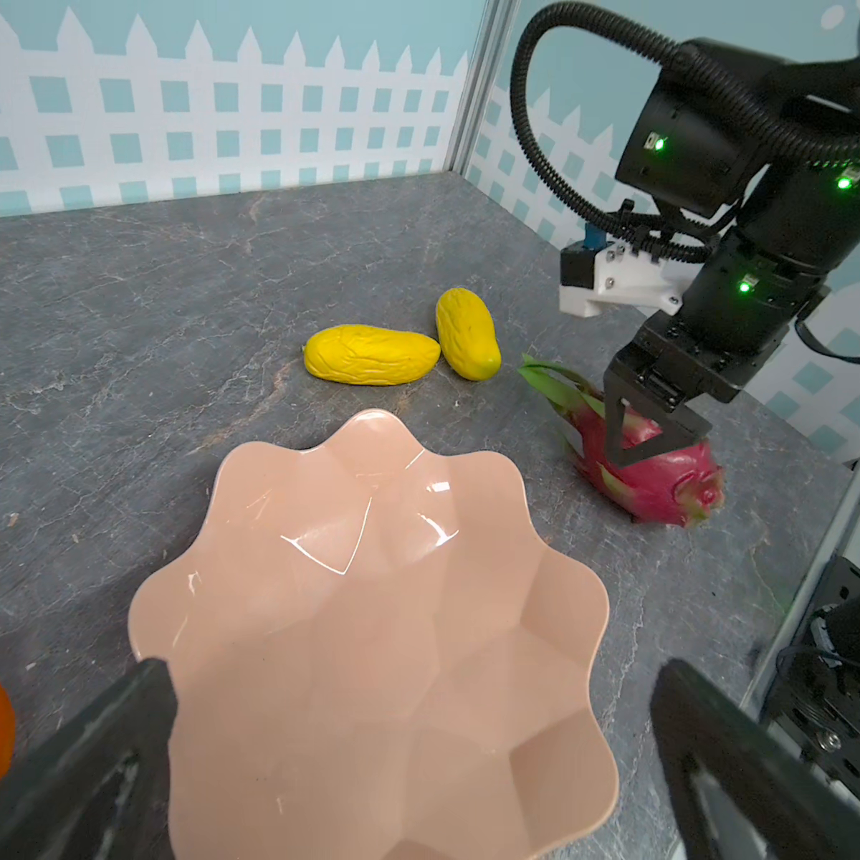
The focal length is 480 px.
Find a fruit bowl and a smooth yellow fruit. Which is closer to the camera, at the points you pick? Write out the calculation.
Fruit bowl: at (374, 631), depth: about 30.2 cm
Smooth yellow fruit: at (350, 353), depth: about 41.9 cm
Comparison: 30.2 < 41.9
Closer: fruit bowl
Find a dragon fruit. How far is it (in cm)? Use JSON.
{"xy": [670, 488], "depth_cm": 37.2}
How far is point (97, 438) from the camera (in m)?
0.35
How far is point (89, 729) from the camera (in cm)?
7.3
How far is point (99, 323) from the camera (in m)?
0.42
